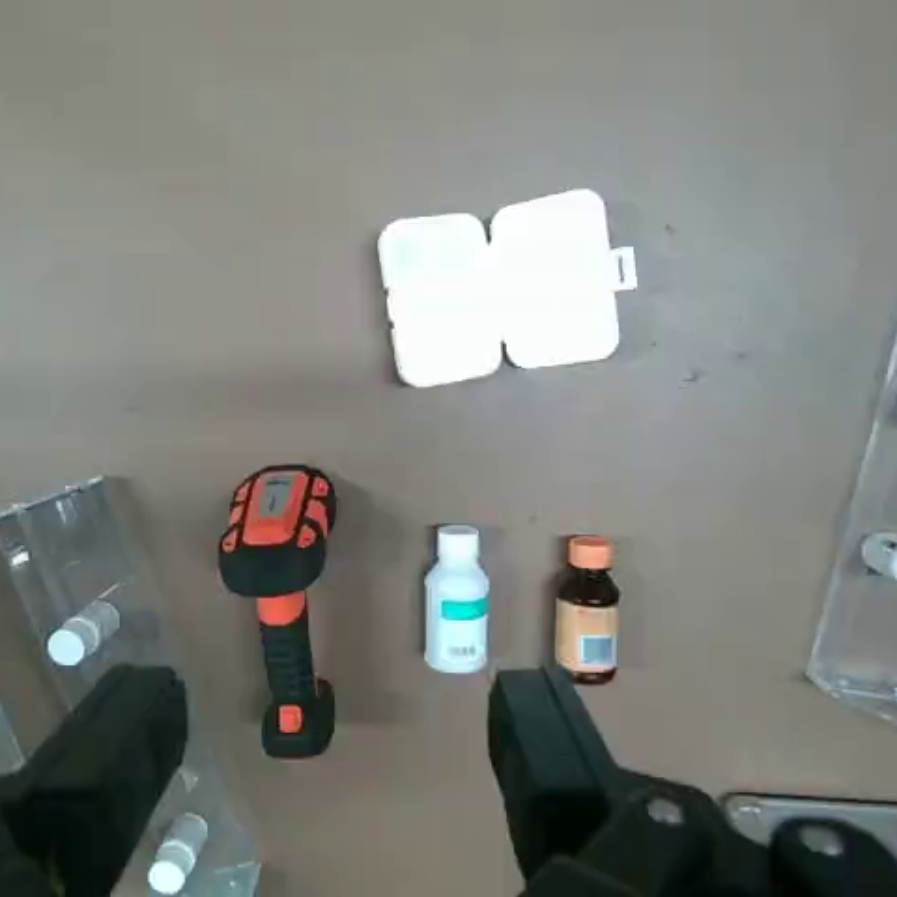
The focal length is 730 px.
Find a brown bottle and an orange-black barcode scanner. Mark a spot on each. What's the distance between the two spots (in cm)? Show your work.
Brown bottle: at (585, 612), depth ≈ 49.8 cm
Orange-black barcode scanner: at (286, 505), depth ≈ 48.2 cm
Difference in the image plane ≈ 21.7 cm
Depth difference = 49.8 − 48.2 = 1.6 cm
Total distance = √(difference in the image plane² + depth difference²) = √(21.7² + 1.6²) = 21.8 cm
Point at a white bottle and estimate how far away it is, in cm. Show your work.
Location: (456, 583)
Opposite edges: (457, 526), (457, 673)
Span in pixels = 673 − 526 = 147 px
Real span ≈ 10.4 cm
Distance from the camera = focal length × real span ÷ span in pixels = 730 × 10.4 ÷ 147 = 51.6 cm
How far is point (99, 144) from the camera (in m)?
0.505
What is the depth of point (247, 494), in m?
0.510
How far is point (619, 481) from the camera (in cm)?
52.2
